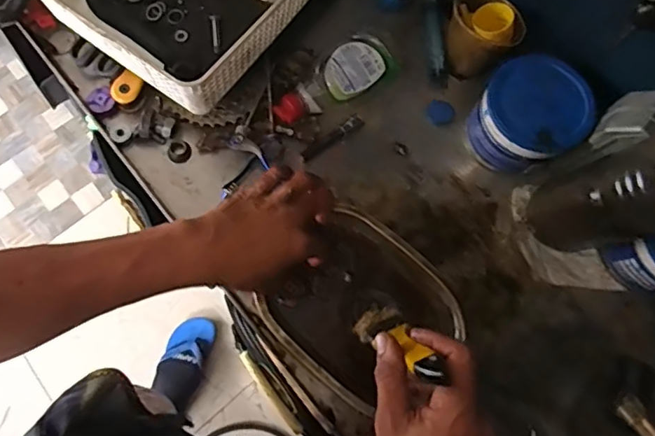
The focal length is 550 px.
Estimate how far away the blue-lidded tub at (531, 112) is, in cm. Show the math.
Opposite edges: (466, 119), (596, 119)
Real span ≈ 13.9 cm
Span in the image = 596 - 466 = 130 px
Depth = focal length * real span / span in the image = 550 * 13.9 / 130 = 58.8 cm
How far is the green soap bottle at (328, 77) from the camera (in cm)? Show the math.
Opposite edges: (277, 123), (385, 45)
Real span ≈ 15.3 cm
Span in the image = sqrt((385 - 277)^2 + (123 - 45)^2) = 133 px
Depth = focal length * real span / span in the image = 550 * 15.3 / 133 = 63.3 cm
